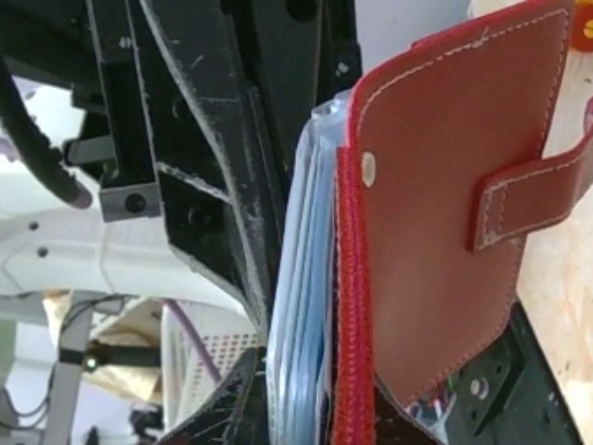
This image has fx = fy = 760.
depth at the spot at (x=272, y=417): 0.106 m
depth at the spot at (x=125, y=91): 0.217 m
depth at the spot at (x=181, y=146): 0.203 m
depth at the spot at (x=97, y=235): 0.493 m
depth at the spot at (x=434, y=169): 0.153 m
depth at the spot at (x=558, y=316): 0.424 m
